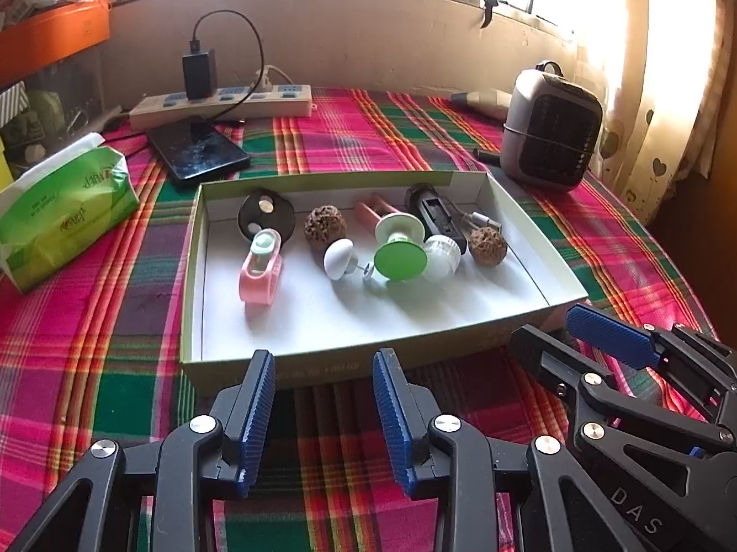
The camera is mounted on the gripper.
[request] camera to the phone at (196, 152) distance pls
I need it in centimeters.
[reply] Around 31.6 cm.
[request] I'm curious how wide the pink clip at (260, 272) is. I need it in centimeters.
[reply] Around 2.2 cm.
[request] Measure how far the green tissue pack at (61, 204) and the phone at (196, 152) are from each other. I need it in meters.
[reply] Around 0.150 m.
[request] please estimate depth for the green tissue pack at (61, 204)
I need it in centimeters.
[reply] Around 20.7 cm.
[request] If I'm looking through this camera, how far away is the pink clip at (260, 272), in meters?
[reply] Around 0.195 m.
